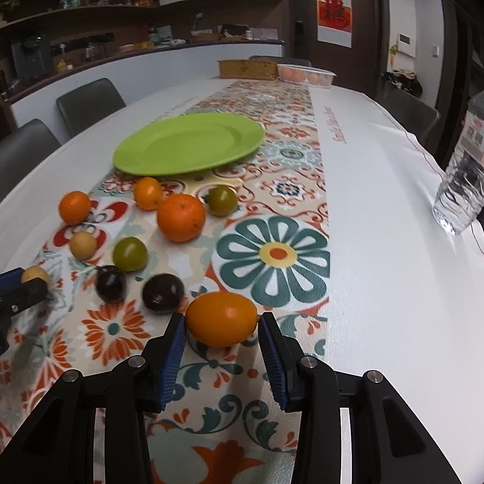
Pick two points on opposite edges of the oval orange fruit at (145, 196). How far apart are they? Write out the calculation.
Real span ~ 3.0 cm
Opposite edges: (139, 207), (155, 179)
Apparent span = sqrt((155 - 139)**2 + (207 - 179)**2) = 32 px
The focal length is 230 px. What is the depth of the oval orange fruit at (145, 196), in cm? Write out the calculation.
Depth = focal length * real span / apparent span = 230 * 3.0 / 32 = 21.6 cm
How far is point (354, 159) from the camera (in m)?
0.272
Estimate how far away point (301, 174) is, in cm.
24.4
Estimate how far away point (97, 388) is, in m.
0.063
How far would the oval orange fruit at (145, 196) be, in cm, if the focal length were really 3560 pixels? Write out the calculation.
Depth = focal length * real span / apparent span = 3560 * 3.0 / 32 = 333.8 cm
